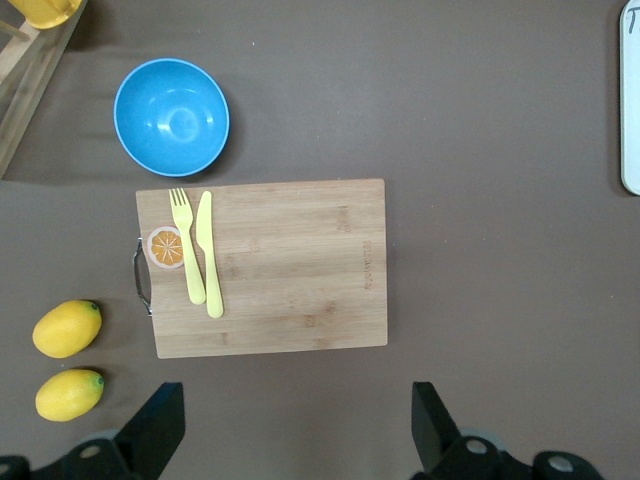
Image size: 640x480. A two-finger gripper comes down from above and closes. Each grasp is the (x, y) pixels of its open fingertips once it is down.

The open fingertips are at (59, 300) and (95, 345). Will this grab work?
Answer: Yes

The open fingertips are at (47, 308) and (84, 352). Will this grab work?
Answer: Yes

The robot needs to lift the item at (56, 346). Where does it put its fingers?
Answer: [[51, 300], [91, 351]]

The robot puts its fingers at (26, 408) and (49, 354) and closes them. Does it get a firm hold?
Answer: No

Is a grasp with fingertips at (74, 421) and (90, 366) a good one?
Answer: Yes

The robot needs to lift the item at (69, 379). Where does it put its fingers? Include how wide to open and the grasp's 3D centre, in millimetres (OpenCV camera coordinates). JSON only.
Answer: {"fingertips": [[48, 369], [97, 412]], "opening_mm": 88, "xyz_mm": [-345, 203, 529]}

